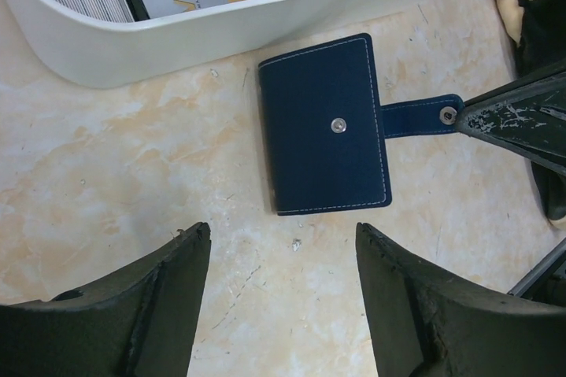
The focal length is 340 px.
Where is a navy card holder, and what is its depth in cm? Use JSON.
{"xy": [328, 124], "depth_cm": 20.7}
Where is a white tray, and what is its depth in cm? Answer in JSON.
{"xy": [105, 54], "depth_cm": 13.7}
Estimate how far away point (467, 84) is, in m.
0.38
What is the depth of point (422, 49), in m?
0.34
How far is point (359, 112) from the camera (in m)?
0.20
